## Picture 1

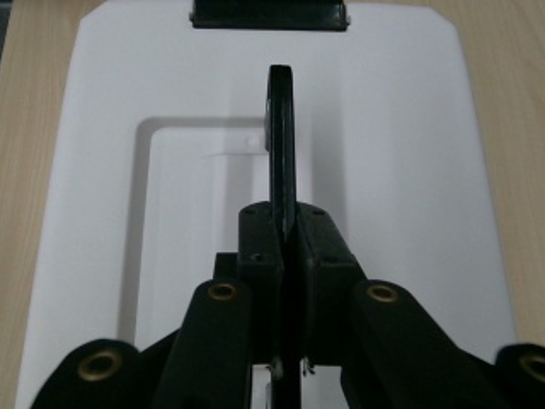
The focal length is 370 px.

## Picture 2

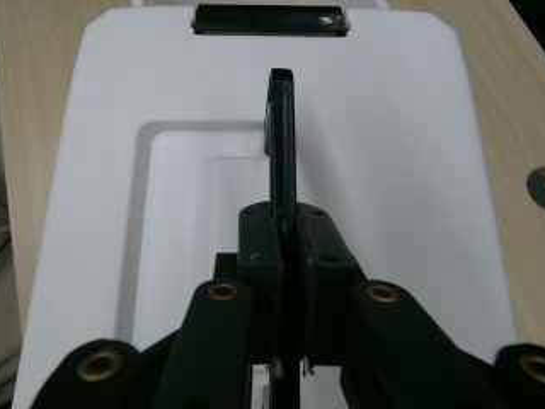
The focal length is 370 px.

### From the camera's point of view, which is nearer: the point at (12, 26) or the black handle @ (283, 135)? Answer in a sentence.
It's the black handle @ (283, 135).

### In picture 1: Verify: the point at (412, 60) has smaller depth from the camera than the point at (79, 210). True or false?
false

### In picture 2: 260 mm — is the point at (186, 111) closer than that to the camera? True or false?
true

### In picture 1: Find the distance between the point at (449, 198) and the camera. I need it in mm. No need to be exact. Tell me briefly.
Estimated at 133 mm.

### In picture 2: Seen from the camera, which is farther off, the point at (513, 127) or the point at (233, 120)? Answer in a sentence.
The point at (513, 127) is the more distant one.

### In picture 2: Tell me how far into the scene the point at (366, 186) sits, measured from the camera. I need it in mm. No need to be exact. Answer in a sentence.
It's roughly 135 mm from the lens.

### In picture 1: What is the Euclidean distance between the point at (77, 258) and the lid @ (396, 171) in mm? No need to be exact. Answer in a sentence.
The distance is about 117 mm.

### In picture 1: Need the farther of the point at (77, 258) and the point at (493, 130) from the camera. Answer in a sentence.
I think the point at (493, 130).

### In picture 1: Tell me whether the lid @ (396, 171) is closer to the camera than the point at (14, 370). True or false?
true

